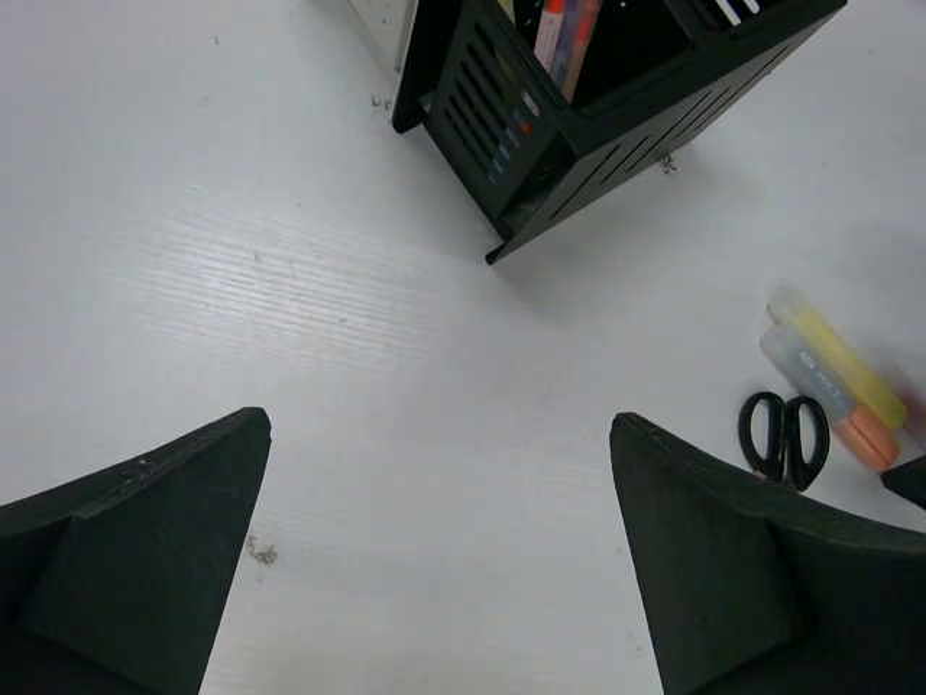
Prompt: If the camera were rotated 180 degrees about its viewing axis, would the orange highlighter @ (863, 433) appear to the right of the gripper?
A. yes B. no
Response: B. no

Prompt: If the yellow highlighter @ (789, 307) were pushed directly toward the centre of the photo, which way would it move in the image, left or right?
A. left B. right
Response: A. left

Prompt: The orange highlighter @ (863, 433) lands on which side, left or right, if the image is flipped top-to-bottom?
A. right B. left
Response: A. right

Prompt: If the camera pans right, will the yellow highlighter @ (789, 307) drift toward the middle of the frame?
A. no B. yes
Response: B. yes

